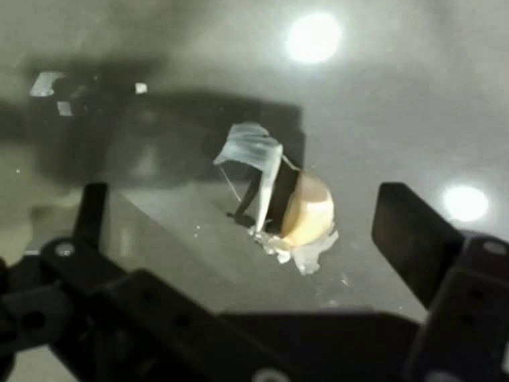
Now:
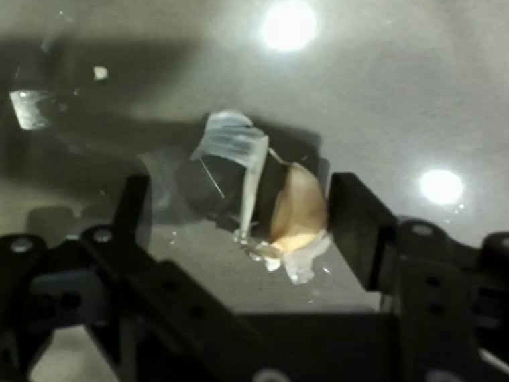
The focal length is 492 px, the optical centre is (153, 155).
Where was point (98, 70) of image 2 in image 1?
[139, 86]
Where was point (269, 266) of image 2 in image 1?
[281, 259]
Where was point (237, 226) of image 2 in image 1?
[253, 223]
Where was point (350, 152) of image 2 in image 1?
[356, 161]
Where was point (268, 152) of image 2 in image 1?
[282, 159]
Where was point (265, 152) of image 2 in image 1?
[279, 158]
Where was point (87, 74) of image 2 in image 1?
[128, 89]
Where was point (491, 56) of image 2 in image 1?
[482, 79]
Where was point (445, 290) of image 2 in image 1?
on the gripper
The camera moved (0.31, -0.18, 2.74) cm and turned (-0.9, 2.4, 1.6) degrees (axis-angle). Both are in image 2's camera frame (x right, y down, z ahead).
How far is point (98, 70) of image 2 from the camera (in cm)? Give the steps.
Match in image 1: (139, 86)
Lens distortion: small
Corrected for the turn = (139, 86) rotated by (0.9, -2.4, -1.6) degrees = (116, 79)
Parallax in x = 116 - 98 = 18 px
Pixels from centre = 116 - 153 = -37 px
Depth = (focal length * move right - pixels from centre * move ahead) / parallax = (492 * 0.31 - (-37) * 2.74) / 18 = (152.52 - (-101.38)) / 18 = 253.9 / 18 = 14.1 cm
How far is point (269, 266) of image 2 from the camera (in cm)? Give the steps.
Match in image 1: (281, 259)
Lens distortion: small
Corrected for the turn = (281, 259) rotated by (0.9, -2.4, -1.6) degrees = (262, 247)
Parallax in y = 247 - 266 = -19 px
Pixels from centre = 247 - 155 = 92 px
Depth = (focal length * move down - pixels from centre * move ahead) / parallax = (492 * (-0.18) - 92 * 2.74) / (-19) = (-88.56 - 252.08) / (-19) = -340.64 / (-19) = 17.9 cm
